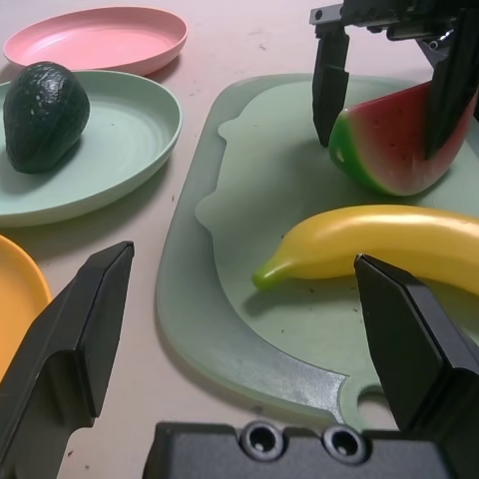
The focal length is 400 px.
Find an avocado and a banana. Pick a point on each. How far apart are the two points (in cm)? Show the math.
Avocado: at (47, 109), depth: about 26.5 cm
Banana: at (475, 254), depth: about 17.9 cm
Difference across the image: about 25.1 cm
Depth difference = 26.5 - 17.9 = 8.6 cm
Straight-line distance = sqrt(difference across the image^2 + depth difference^2) = sqrt(25.1^2 + 8.6^2) = 26.5 cm
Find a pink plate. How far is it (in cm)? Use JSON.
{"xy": [136, 40], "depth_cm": 46.0}
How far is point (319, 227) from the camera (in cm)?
19.6
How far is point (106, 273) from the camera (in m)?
0.102
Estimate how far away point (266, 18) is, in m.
0.516
